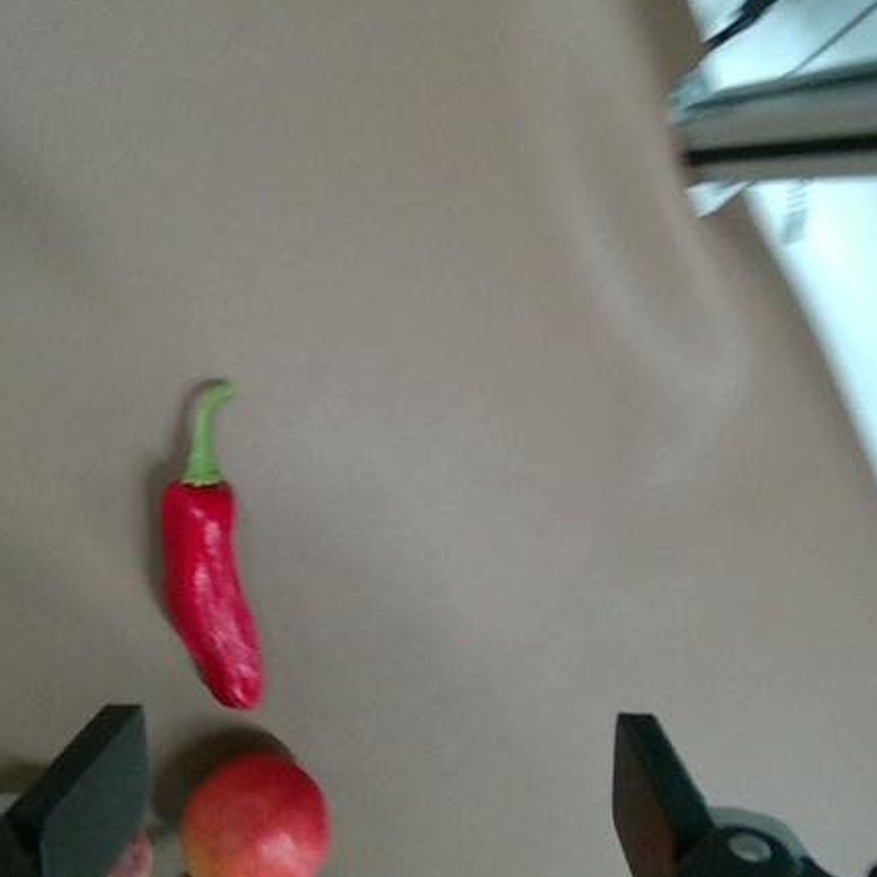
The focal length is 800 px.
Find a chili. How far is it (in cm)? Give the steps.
Location: (212, 588)
Edges: (192, 416), (219, 699)
Size in pixels = √((219 - 192)² + (699 - 416)²) = 284 px
Actual size ≈ 14.8 cm
Depth = focal length · actual size / size in pixels = 800 · 14.8 / 284 = 41.7 cm
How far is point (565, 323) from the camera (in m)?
0.461
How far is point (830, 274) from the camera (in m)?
0.481
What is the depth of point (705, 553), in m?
0.543
